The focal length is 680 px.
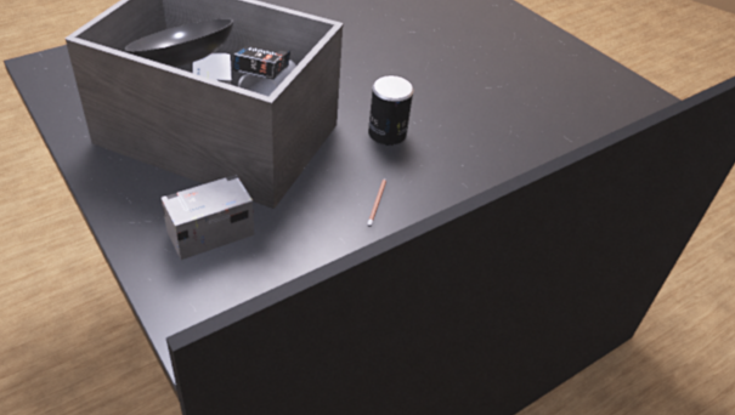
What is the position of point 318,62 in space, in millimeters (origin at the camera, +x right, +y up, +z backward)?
(-80, 239, -1117)

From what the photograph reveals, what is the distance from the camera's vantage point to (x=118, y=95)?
1110mm

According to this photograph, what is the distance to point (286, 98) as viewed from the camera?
1.035 m

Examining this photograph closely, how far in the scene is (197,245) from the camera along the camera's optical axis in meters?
1.042

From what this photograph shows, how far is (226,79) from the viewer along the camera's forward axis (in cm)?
117.3

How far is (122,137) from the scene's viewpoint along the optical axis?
3.867 ft

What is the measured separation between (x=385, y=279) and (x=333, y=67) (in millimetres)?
461

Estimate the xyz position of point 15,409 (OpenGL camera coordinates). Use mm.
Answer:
(-824, -474, -1558)

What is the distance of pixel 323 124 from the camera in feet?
4.075

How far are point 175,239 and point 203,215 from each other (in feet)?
0.211

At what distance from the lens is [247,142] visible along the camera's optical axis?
1.063m

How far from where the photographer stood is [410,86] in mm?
1236

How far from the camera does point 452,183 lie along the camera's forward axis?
1.222 m

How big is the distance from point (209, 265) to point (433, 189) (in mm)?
412

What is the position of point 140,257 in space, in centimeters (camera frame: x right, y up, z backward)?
(-35.3, -7.8, -104.2)

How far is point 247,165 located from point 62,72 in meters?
0.565

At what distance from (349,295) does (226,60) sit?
1.859 ft
